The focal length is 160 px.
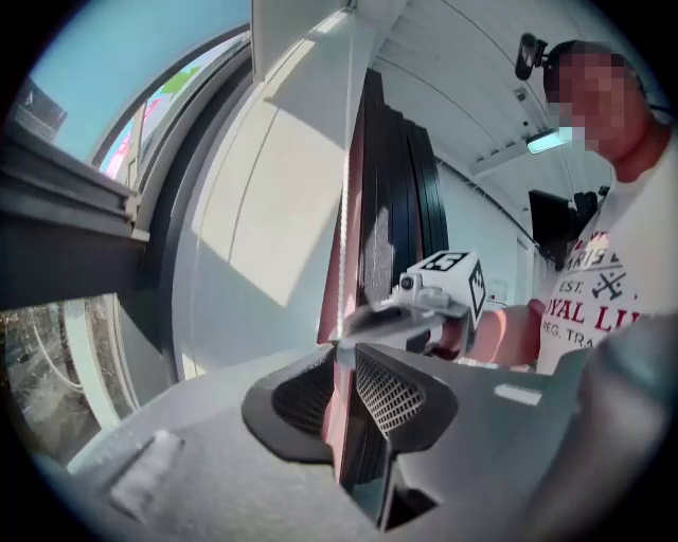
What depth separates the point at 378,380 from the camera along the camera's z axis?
3.00 inches

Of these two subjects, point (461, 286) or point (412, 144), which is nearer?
point (461, 286)

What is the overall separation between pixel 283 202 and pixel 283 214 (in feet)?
0.066

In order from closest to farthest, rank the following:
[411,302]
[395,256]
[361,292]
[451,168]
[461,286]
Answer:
[461,286], [411,302], [361,292], [395,256], [451,168]

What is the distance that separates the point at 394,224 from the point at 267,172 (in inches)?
14.65

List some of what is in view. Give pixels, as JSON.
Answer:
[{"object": "chain", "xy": [344, 203]}]

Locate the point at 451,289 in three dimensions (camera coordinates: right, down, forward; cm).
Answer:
(11.8, 2.3, 14.8)

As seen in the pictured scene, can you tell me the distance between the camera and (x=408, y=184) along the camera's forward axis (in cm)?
48.5

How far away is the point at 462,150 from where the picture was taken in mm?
1465

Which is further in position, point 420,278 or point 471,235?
point 471,235

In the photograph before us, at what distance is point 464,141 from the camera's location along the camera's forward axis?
1.327 meters

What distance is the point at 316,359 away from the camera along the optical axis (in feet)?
0.259

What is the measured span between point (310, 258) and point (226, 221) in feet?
0.485

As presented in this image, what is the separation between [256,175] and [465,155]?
8.418ft

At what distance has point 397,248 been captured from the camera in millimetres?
464

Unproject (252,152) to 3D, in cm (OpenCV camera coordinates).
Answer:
(-15.2, -20.0, 22.2)

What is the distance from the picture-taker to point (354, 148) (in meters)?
0.331

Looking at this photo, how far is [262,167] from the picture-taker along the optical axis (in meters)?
0.229
